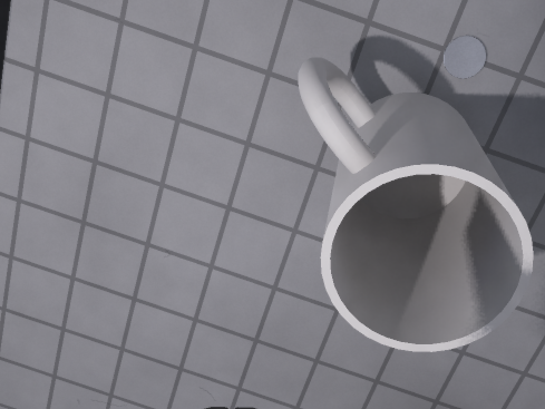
Does pixel 10,178 appear closer to the camera than the mug at 414,229 in this picture?
Answer: No.
Does pixel 120,302 or the coin at 464,57 sit farther from the camera? Answer in a sentence.
Answer: Pixel 120,302 lies farther out.
How far from the camera would you say pixel 334,77 is? Answer in a sentence.
Answer: It's about 237 mm away.
How far do you reckon pixel 397,212 is from the coin at 464,57? Tell me briefly.
Answer: About 79 mm.
How far away from the viewer does pixel 77,402 sit? Tell me briefly.
Answer: Estimated at 376 mm.
Depth of pixel 397,212 from the viewer? Tell me briefly.
Answer: Maybe 293 mm.
Distance between pixel 201,70 and the mug at 414,229 please
Answer in a sentence.
Answer: The distance is about 126 mm.
